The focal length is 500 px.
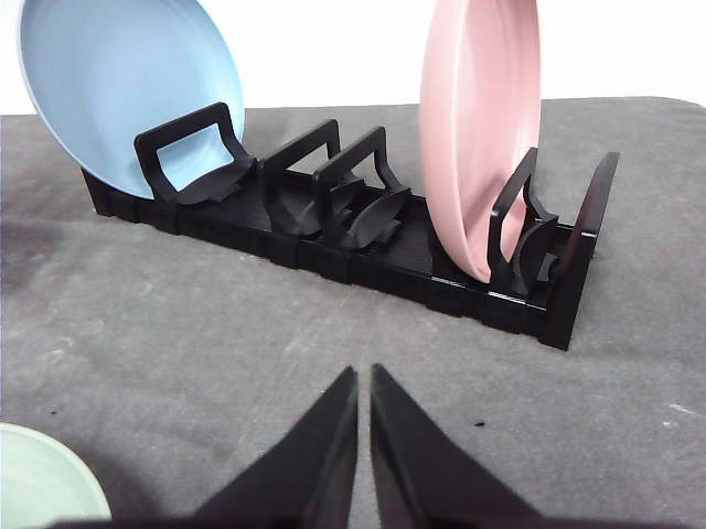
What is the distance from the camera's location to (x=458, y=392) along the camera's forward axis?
26.8 centimetres

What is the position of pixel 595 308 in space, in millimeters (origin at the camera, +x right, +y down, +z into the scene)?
(150, 29, 323)

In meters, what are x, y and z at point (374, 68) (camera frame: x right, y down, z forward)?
(0.016, -0.260, 0.670)

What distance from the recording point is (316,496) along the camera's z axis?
70 mm

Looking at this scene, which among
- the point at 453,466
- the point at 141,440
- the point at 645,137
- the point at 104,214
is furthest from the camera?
the point at 645,137

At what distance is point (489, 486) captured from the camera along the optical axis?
7.3cm

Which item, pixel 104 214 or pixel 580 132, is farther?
pixel 580 132

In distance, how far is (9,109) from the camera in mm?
699

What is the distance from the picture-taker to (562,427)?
0.249 meters

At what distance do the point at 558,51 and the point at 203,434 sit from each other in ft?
2.034

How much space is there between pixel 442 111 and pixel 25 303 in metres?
0.303

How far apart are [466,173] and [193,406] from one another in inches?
8.63

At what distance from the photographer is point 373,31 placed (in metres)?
0.646

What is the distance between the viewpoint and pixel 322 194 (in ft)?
1.096

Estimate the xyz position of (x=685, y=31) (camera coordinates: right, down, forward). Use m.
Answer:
(0.401, -0.288, 0.619)

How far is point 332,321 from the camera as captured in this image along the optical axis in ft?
1.044

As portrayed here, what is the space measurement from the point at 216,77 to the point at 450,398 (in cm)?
37.8

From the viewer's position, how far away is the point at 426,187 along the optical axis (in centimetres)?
25.7

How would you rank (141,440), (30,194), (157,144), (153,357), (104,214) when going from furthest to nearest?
(30,194), (104,214), (157,144), (153,357), (141,440)

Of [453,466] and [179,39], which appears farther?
[179,39]

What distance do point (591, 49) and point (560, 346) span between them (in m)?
0.500

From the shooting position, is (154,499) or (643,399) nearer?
(154,499)

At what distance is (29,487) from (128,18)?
0.370m
